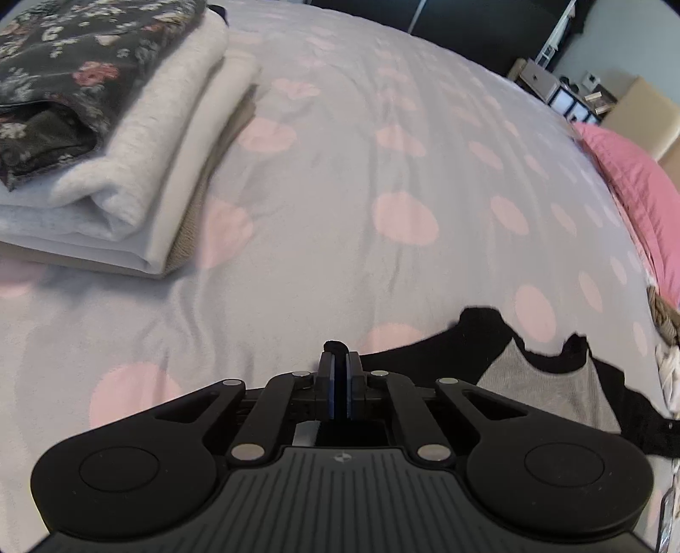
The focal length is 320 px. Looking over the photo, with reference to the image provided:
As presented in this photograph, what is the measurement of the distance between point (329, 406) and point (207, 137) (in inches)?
8.12

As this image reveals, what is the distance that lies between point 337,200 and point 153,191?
0.175 m

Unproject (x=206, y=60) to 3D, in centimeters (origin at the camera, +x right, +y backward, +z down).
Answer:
(-11.2, -19.4, -18.2)

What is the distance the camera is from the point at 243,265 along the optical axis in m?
0.222

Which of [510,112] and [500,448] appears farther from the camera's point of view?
[510,112]

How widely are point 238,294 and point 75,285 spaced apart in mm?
130

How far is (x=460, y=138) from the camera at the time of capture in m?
0.457

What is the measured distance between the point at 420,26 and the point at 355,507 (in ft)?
7.595

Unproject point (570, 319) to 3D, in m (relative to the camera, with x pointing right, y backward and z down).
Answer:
(0.278, -0.311, 0.047)

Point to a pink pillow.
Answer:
(638, 192)

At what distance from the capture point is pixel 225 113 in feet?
0.750

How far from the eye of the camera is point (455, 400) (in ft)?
0.257

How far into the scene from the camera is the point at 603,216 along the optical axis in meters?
0.564

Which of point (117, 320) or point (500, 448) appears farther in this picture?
point (117, 320)

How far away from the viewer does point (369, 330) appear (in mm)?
225

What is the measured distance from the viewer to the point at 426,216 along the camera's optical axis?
31.3 centimetres

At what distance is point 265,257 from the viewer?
0.759ft

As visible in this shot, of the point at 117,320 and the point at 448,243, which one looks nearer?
the point at 117,320
